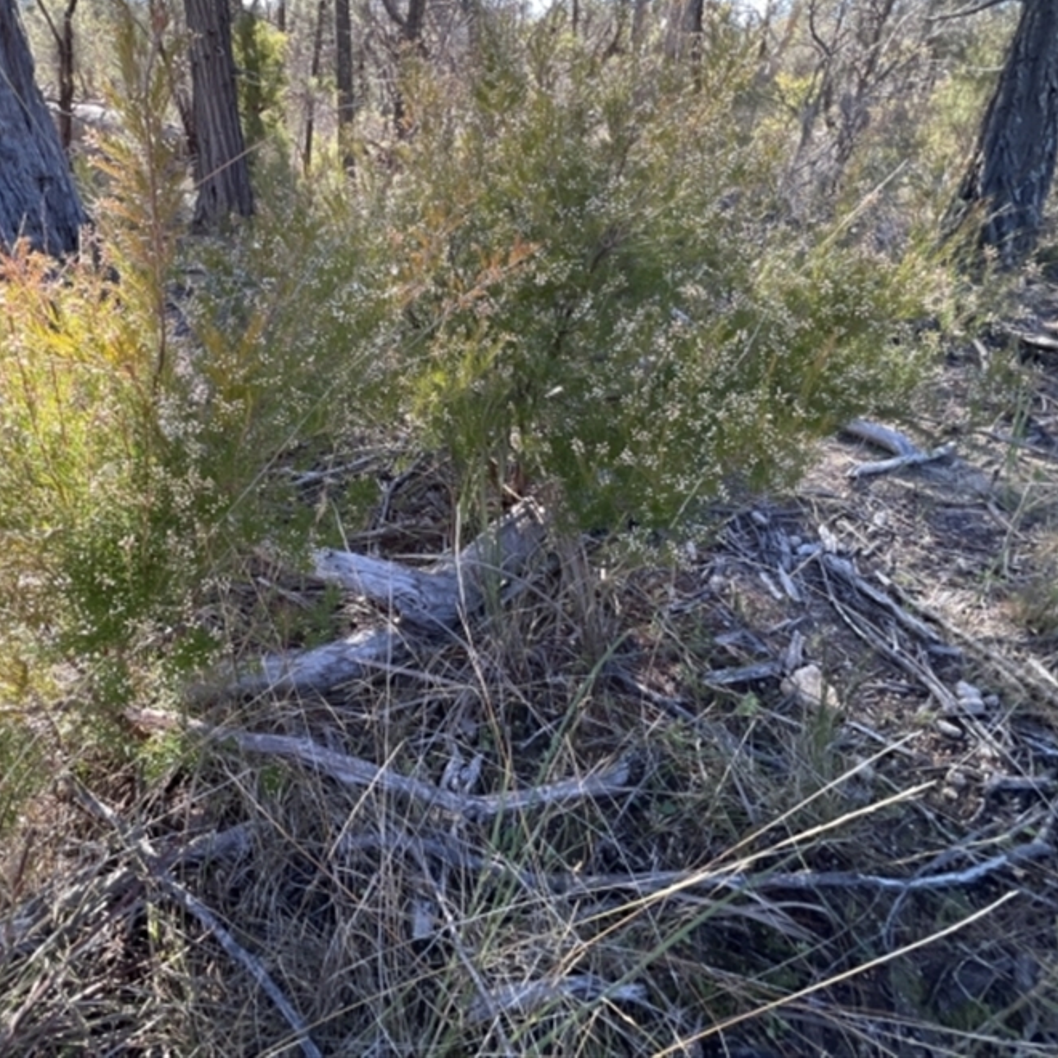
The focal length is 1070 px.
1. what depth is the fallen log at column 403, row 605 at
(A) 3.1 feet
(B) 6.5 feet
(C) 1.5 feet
B
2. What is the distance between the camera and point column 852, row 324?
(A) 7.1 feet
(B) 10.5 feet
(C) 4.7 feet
A
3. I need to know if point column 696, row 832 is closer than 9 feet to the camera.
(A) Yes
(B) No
A
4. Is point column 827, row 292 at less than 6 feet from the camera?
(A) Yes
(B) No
B
